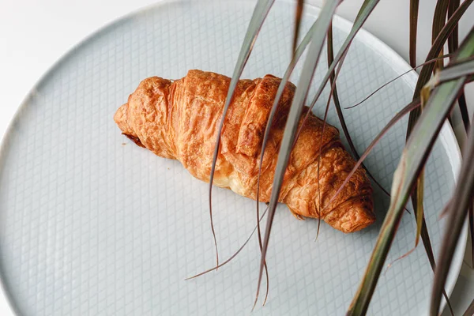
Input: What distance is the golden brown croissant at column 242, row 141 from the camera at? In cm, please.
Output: Its depth is about 46.3 cm.
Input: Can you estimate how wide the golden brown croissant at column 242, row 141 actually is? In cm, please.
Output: Best guess: 6.6 cm.
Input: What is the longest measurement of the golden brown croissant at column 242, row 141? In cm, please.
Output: Maybe 14.5 cm.
